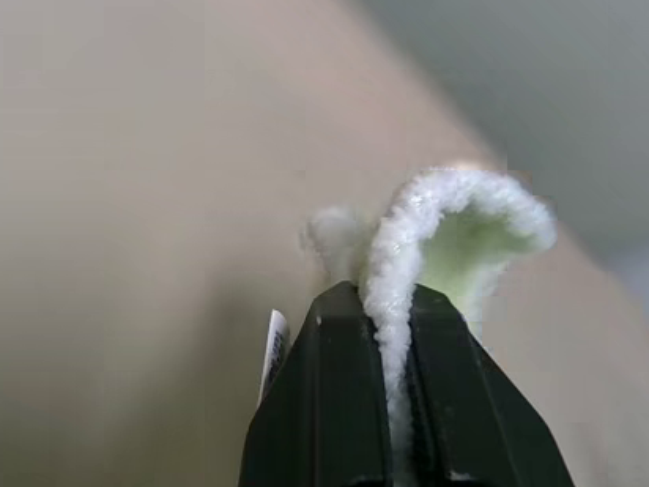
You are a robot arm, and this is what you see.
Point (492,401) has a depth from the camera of 67 millimeters.
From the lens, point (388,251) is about 80 millimeters away.
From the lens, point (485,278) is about 109 millimeters away.
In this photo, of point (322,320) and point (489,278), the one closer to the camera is point (322,320).
